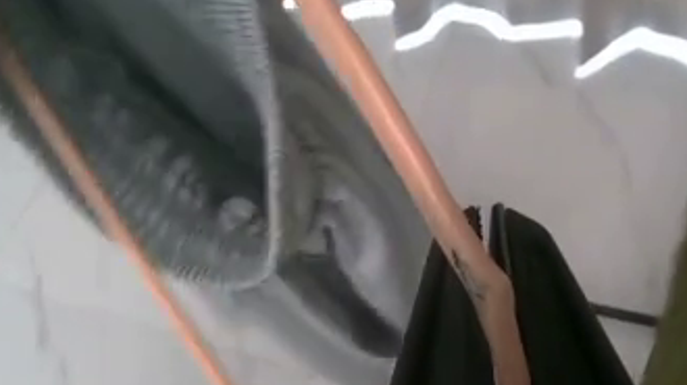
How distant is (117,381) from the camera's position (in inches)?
50.05

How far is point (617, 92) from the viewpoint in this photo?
1305 mm

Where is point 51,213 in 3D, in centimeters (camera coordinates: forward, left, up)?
(155.3, 64.0, -5.1)

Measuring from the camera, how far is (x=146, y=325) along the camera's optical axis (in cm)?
132.7

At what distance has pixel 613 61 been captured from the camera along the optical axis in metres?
1.340

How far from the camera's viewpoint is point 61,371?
4.315 feet

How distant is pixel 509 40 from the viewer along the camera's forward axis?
1.442 metres

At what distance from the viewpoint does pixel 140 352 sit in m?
1.293

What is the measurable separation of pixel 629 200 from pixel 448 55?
20.68 inches

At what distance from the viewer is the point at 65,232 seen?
4.962 ft

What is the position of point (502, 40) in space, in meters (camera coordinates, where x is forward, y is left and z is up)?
(1.448, -0.348, 0.330)

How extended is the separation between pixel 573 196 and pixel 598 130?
16.0 centimetres

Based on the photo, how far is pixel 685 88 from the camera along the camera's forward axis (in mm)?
1263

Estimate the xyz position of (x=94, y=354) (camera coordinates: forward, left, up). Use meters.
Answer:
(1.317, 0.475, -0.315)
